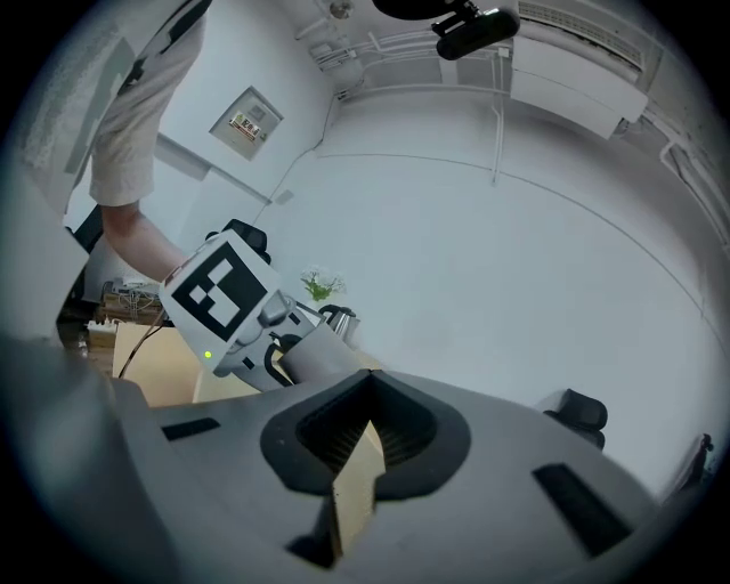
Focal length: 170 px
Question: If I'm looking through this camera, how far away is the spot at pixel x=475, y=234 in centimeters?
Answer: Roughly 85.6 centimetres

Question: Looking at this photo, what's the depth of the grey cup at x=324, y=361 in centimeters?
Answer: Roughly 18.5 centimetres

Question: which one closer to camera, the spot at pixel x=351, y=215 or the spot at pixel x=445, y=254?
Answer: The spot at pixel x=445, y=254

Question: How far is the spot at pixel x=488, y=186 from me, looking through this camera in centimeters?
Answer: Roughly 85.2 centimetres

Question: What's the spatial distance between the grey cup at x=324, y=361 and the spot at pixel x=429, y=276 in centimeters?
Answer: Roughly 85.2 centimetres

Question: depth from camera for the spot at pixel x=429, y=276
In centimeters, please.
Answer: Roughly 92.5 centimetres

